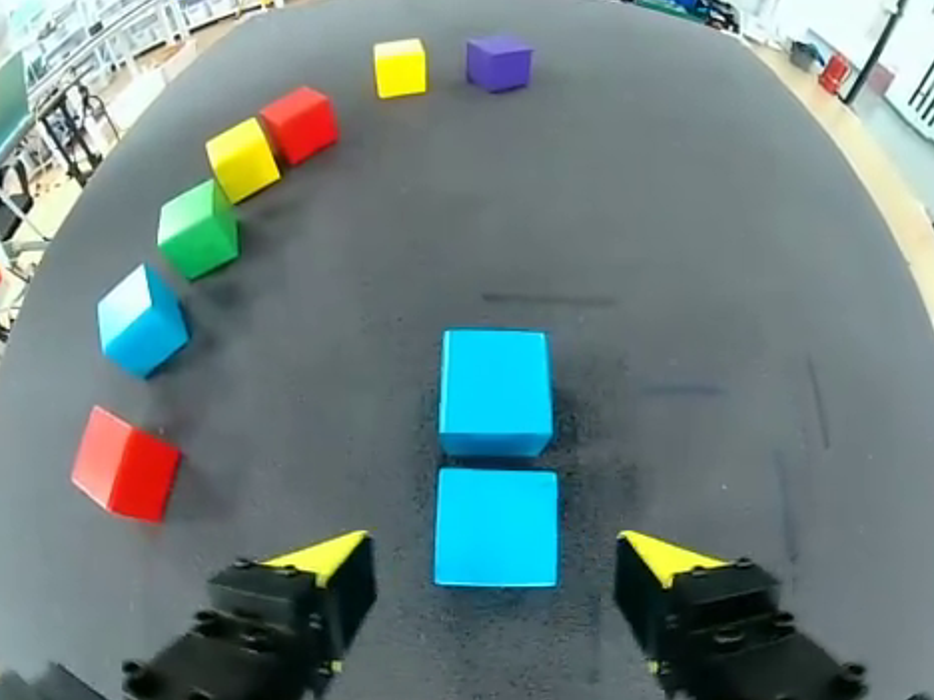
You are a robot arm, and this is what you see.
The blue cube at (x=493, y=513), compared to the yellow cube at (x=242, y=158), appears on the right side in the image.
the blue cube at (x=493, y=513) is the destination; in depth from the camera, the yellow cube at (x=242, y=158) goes closer
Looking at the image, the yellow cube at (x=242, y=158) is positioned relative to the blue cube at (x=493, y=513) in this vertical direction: up.
